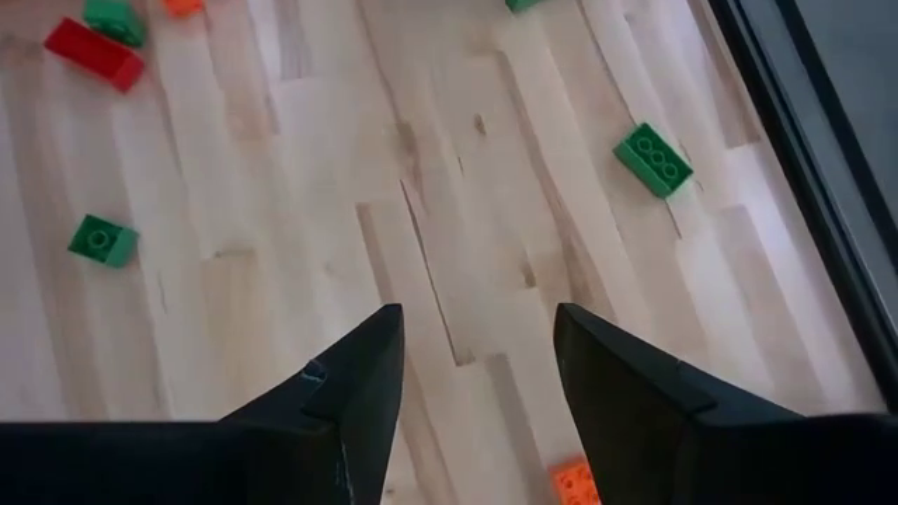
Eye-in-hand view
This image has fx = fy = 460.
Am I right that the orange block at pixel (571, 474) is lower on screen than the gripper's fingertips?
yes
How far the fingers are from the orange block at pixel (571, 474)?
302 millimetres
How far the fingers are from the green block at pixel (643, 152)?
355 millimetres
